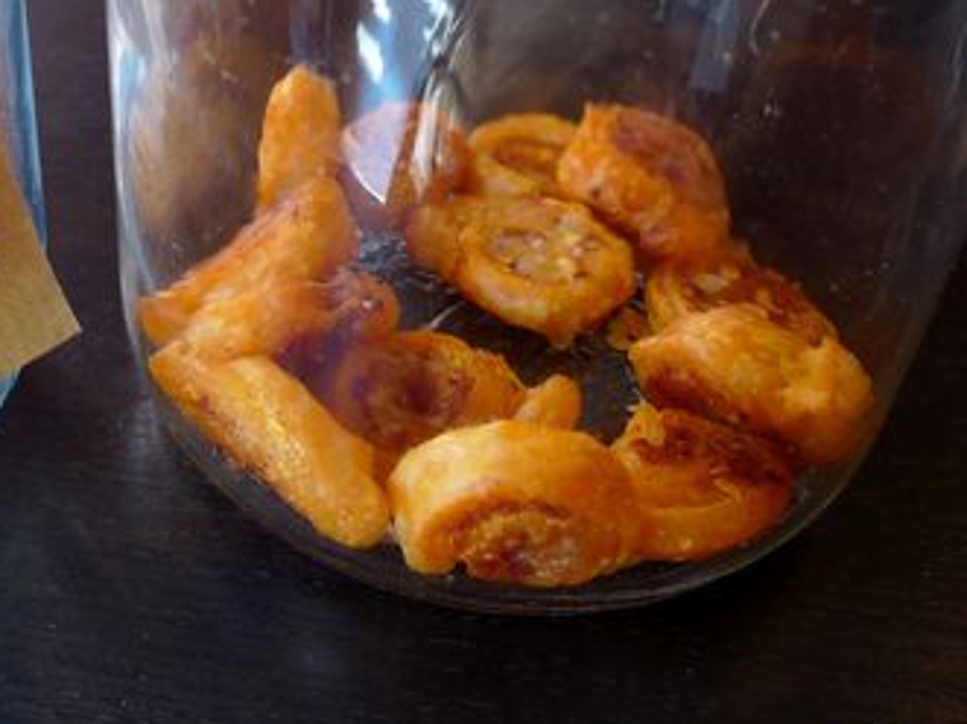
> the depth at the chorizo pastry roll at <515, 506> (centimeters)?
31 centimeters.
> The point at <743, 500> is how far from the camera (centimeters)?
33 centimeters.
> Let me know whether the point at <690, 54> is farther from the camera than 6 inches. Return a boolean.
True
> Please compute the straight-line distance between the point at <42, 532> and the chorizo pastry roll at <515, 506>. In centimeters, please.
7 centimeters.
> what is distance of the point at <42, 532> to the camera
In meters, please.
0.36 meters.
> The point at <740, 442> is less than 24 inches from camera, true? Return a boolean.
True
